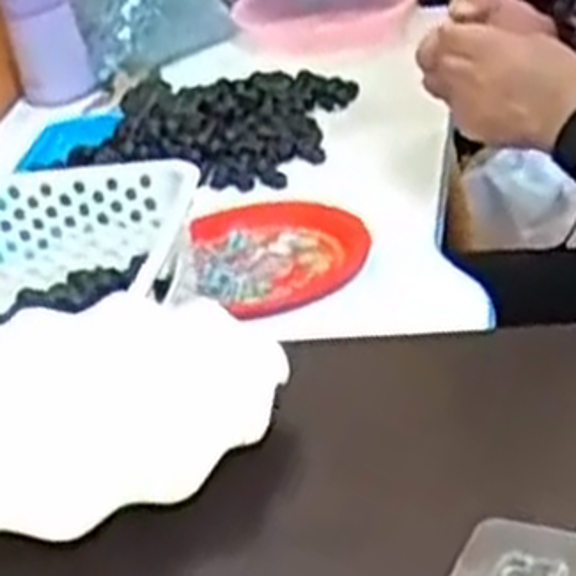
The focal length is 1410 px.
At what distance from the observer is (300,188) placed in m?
1.113

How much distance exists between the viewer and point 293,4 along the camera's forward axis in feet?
4.725

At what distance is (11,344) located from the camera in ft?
2.324

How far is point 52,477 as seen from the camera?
0.591 metres

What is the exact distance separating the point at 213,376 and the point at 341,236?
395 mm

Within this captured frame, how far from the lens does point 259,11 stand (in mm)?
1425

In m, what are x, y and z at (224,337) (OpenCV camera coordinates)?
(-0.031, 0.025, 0.695)

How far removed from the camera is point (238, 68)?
141.2cm

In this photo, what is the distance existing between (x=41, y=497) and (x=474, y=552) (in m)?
0.178

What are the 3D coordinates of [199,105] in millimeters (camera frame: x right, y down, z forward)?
(-77, -160, 1257)

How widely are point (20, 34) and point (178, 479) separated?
87.2 cm

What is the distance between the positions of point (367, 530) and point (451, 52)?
44.4cm

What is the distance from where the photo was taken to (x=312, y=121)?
4.008 ft

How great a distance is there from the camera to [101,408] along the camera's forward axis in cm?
63.5

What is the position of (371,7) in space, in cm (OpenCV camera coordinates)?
(8.4, -27.9, 142.4)

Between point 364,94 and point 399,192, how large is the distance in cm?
22.0

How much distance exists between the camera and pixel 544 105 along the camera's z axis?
91.3 centimetres
